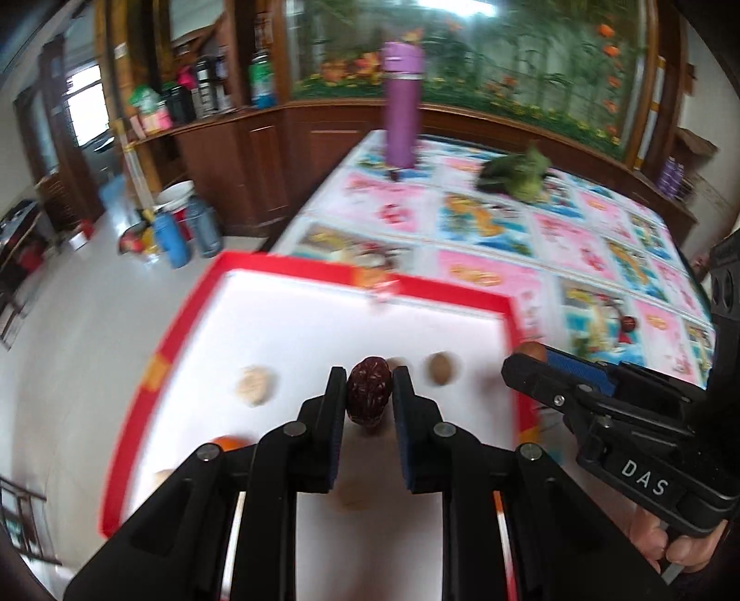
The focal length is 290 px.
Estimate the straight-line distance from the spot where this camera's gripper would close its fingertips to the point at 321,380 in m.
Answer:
0.073

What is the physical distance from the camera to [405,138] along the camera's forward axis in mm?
415

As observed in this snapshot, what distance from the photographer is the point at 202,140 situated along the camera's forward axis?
108.6cm

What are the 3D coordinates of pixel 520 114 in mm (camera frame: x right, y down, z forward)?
(703, -870, 946)

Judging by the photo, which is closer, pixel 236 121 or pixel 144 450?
pixel 144 450

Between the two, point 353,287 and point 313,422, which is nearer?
point 313,422

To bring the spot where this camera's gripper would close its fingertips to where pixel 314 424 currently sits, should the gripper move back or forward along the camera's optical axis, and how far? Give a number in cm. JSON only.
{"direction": "back", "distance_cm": 4.6}

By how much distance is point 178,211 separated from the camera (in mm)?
1291

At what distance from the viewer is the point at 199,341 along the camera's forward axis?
0.204 meters

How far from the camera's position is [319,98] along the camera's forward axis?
1.067 meters

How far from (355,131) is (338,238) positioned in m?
1.099

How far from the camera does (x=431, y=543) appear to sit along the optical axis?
12.2 centimetres

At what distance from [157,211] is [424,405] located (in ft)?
5.637

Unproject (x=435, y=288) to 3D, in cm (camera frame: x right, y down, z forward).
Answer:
(5.7, -1.4, 22.9)

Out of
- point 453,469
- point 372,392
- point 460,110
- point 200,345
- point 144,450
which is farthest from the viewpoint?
point 460,110

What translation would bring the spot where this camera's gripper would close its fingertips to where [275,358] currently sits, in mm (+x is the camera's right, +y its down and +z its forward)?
(-68, 5, 71)

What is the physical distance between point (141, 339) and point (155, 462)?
4.462ft

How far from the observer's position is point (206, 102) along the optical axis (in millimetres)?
1094

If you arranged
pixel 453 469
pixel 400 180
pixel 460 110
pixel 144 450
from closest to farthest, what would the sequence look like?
pixel 453 469, pixel 144 450, pixel 400 180, pixel 460 110

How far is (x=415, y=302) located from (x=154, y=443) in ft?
0.793

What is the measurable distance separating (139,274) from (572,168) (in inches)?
99.13

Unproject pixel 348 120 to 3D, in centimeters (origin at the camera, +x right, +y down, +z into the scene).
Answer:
(-8.2, -83.7, 109.6)

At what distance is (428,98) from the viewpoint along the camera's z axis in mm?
1012

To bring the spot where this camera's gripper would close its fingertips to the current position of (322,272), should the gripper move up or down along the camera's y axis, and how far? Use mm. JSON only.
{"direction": "up", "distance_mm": 62}

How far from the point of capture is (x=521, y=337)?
0.198m

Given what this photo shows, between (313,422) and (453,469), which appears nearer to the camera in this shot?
(453,469)

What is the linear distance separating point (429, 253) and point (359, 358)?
15.2 cm
